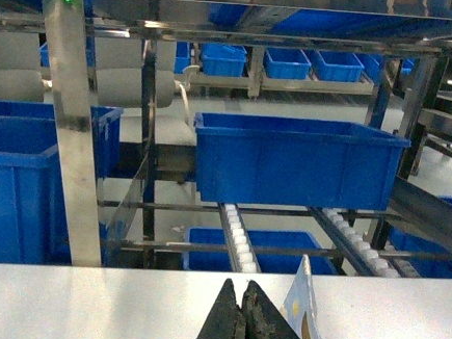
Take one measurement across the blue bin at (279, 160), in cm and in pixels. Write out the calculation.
Actual span ≈ 44.4 cm
Opposite edges: (197, 156), (396, 166)
Apparent span = √((396 − 197)² + (166 − 156)²) = 199 px
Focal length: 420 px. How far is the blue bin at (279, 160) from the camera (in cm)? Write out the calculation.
Depth = focal length × actual span ÷ apparent span = 420 × 44.4 ÷ 199 = 93.7 cm
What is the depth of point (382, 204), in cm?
95.2
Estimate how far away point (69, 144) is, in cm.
44.2
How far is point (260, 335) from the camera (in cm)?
7.8
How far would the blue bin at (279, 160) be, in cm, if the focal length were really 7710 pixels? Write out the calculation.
Depth = focal length × actual span ÷ apparent span = 7710 × 44.4 ÷ 199 = 1720.2 cm
